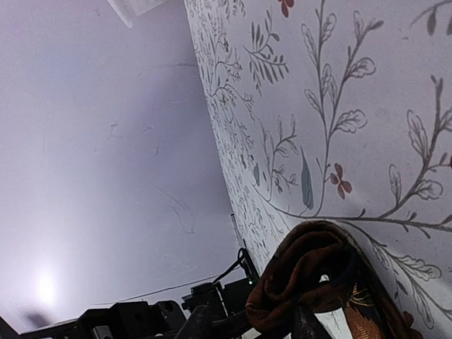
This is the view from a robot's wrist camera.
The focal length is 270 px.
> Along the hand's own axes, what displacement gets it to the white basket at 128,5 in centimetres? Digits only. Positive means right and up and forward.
-17.6, +18.6, +32.2
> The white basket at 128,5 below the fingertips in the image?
no
